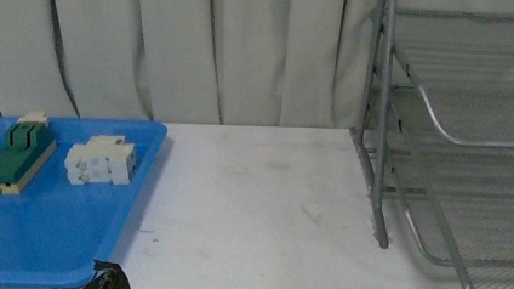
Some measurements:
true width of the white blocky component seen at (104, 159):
8.4 cm
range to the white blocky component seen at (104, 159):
58.9 cm
